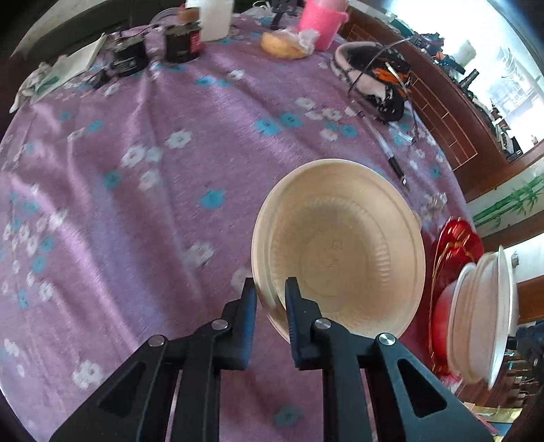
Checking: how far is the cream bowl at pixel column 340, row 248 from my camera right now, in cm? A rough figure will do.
~17 cm
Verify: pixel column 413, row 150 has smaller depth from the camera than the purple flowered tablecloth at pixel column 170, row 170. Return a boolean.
false
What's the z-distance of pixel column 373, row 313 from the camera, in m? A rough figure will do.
~0.14 m
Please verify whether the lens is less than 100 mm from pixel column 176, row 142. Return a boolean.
false
